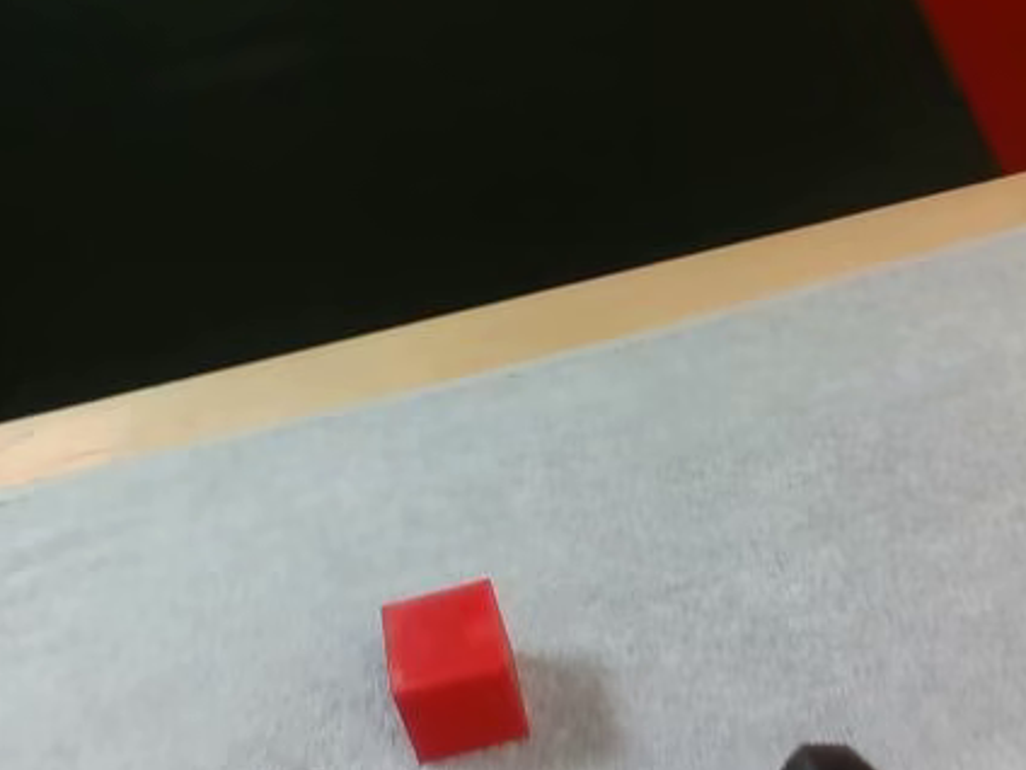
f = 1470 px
### Quick one: depth of the red cube at (451, 669)? Use centimeters. Leave out the unit.
46.0

### With the gripper opened to 2 centimeters, will the red cube at (451, 669) fit between the fingers? (yes/no)
no

